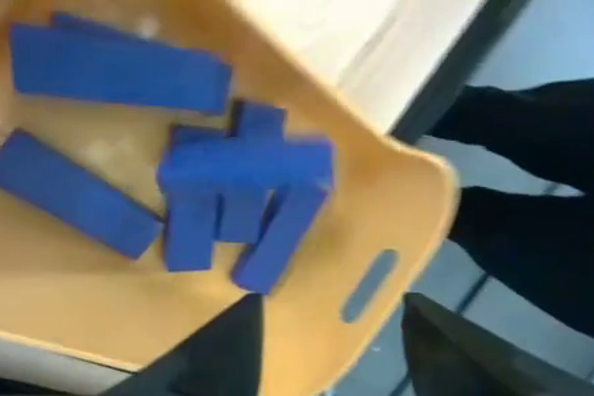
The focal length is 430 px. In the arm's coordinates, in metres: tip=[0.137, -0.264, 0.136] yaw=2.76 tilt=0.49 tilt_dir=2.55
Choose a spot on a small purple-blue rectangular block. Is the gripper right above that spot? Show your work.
Small purple-blue rectangular block: at (194, 205)
Where the gripper would land: (199, 179)
Error right in the picture ≈ -0.004 m
Error up in the picture ≈ -0.014 m
Picture right, in the arm's axes = (cos(yaw), sin(yaw)) = (cos(2.76), sin(2.76)) = (-0.928, 0.372)
Picture up, in the arm's axes = (-sin(yaw), cos(yaw)) = (-0.372, -0.928)
Move = error right · picture right + error up · picture up = -0.004 · (-0.928, 0.372) + (-0.014) · (-0.372, -0.928) = (0.009, 0.012) m
New position = tip + move = (0.137, -0.264) + (0.009, 0.012) = (0.146, -0.252) m
Distance to move = √(0.009² + 0.012²) = 0.015 m
Lined up (within 0.02 m)? 0.015 < 0.02, so yes
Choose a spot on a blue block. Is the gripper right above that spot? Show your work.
Blue block: at (29, 170)
Where the gripper would land: (199, 179)
Error right in the picture ≈ -0.072 m
Error up in the picture ≈ 0.015 m
Picture right, in the arm's axes = (cos(yaw), sin(yaw)) = (cos(2.76), sin(2.76)) = (-0.928, 0.372)
Picture up, in the arm's axes = (-sin(yaw), cos(yaw)) = (-0.372, -0.928)
Move = error right · picture right + error up · picture up = -0.072 · (-0.928, 0.372) + 0.015 · (-0.372, -0.928) = (0.061, -0.041) m
New position = tip + move = (0.137, -0.264) + (0.061, -0.041) = (0.198, -0.305) m
Distance to move = √(0.061² + (-0.041)²) = 0.073 m
Lined up (within 0.02 m)? 0.073 ≥ 0.02, so no
